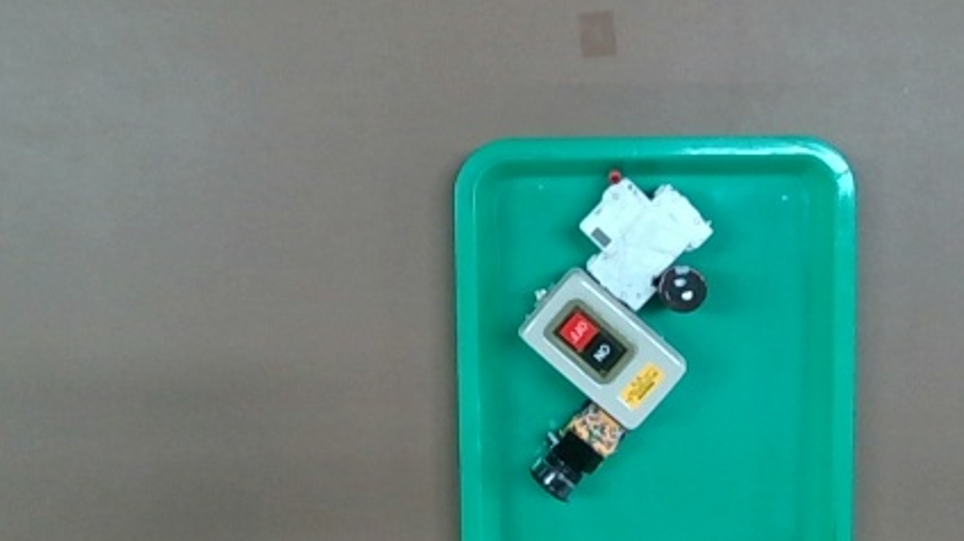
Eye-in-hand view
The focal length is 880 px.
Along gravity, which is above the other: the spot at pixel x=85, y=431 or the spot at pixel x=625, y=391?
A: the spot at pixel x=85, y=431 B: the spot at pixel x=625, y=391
B

